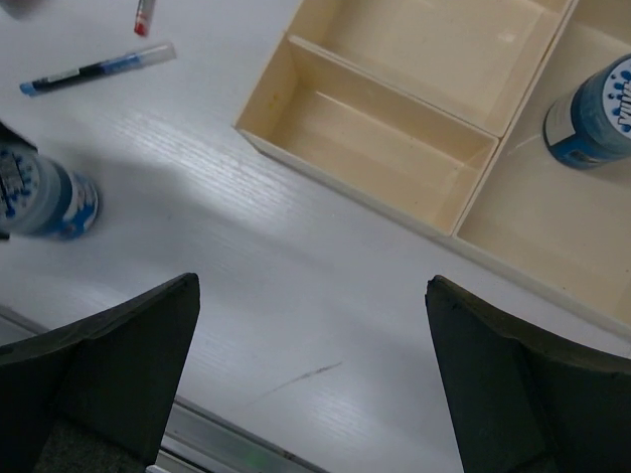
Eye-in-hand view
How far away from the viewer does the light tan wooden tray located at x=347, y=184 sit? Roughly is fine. 10 in
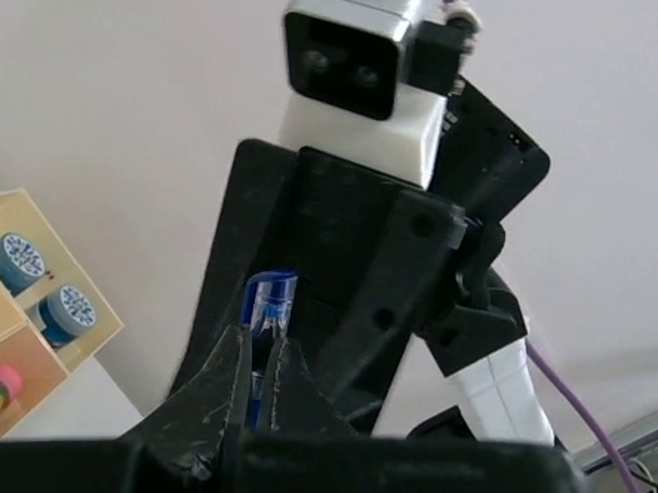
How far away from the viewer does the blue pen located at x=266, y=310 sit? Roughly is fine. 6 in
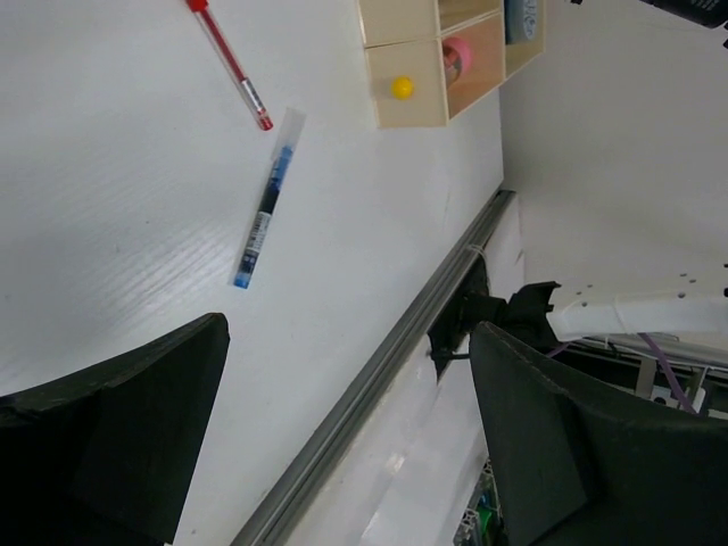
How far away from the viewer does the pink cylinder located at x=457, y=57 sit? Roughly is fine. 18 in
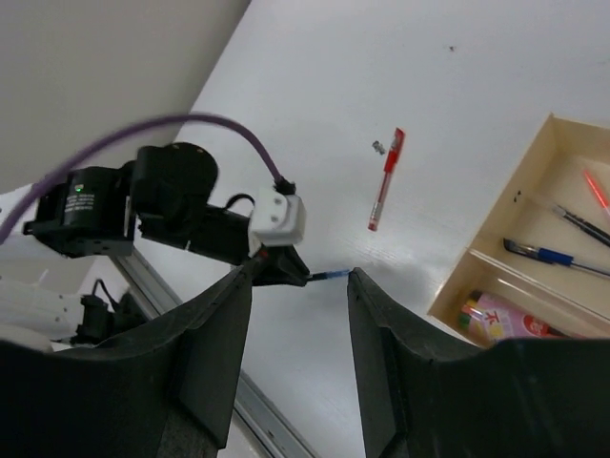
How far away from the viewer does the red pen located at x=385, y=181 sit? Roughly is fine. 20 in
